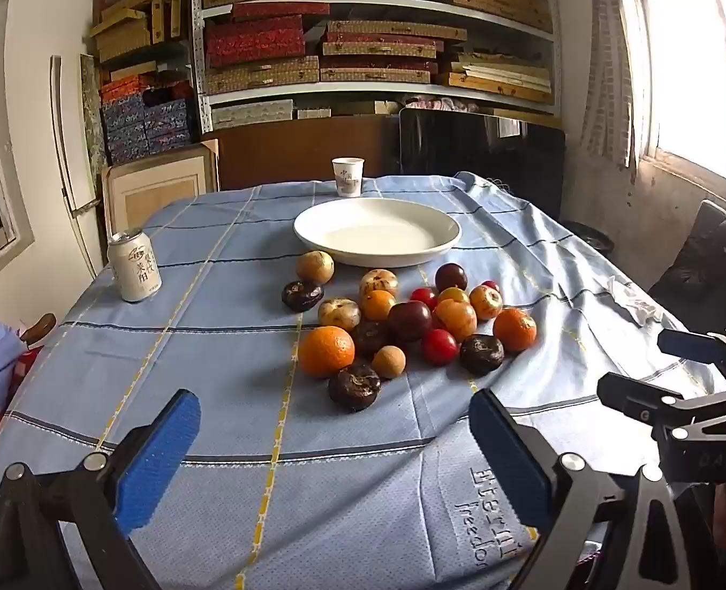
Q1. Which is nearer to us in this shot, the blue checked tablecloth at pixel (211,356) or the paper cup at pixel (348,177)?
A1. blue checked tablecloth

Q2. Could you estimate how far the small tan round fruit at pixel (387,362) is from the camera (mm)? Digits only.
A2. 270

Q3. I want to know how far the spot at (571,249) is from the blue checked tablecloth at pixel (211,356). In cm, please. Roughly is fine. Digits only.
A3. 58

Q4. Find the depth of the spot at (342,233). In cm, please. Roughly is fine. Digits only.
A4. 54

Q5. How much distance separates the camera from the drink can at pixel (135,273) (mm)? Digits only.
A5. 355

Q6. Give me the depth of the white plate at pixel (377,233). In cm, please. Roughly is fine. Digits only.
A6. 54

